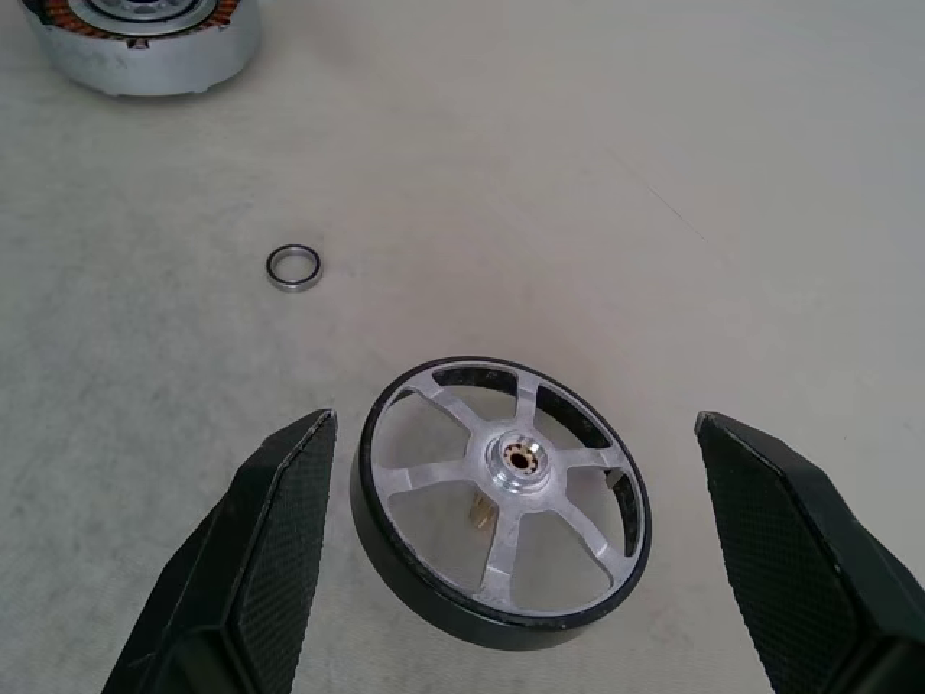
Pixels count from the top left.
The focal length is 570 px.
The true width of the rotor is 6.4cm.
